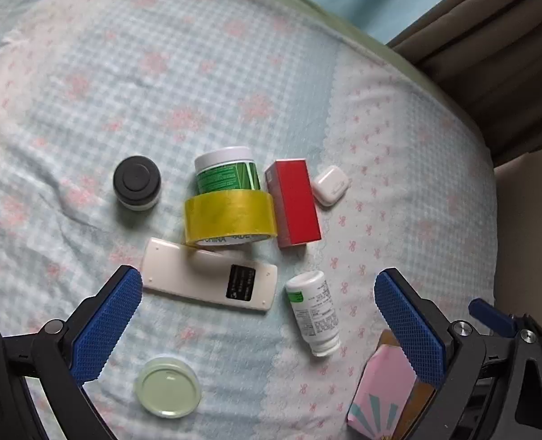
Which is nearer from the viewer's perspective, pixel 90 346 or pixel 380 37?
pixel 90 346

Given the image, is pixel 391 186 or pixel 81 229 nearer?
pixel 81 229

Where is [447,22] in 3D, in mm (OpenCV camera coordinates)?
(439, -458, 434)

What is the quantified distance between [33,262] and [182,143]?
0.808 ft

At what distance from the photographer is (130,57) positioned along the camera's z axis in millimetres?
315

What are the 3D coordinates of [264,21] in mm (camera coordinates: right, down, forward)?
(-9, -360, 409)

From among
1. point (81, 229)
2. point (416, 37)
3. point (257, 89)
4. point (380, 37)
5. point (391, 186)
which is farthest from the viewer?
point (380, 37)

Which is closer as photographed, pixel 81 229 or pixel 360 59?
pixel 81 229

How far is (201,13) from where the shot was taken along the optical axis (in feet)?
1.206

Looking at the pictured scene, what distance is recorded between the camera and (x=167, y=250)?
0.287m

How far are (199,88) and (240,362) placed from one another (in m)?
0.366

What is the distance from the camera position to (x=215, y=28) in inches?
14.64

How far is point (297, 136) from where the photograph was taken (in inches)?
15.36

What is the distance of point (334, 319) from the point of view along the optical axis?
317 millimetres

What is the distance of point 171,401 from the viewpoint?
0.771ft

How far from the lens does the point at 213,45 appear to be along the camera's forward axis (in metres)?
0.365

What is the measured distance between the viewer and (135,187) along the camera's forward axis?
0.258m

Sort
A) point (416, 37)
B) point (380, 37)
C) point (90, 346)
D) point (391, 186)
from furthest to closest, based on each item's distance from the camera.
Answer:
point (380, 37), point (416, 37), point (391, 186), point (90, 346)

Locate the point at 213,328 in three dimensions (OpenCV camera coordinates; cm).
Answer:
(-6.5, 12.9, 30.3)

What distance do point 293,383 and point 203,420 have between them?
0.126 metres

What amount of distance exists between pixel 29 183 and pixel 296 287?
13.89 inches

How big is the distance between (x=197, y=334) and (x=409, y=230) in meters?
0.369

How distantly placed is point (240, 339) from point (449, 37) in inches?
31.02
